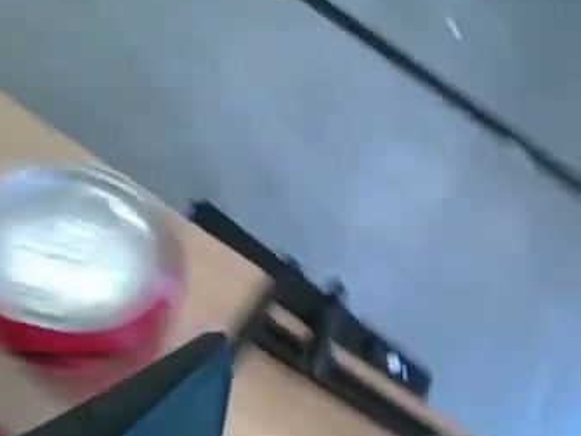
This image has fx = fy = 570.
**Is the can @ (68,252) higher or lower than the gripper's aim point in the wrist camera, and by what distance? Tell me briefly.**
Should be 0.1 cm up.

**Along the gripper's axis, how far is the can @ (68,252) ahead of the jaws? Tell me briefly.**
Looks like 5.7 cm.

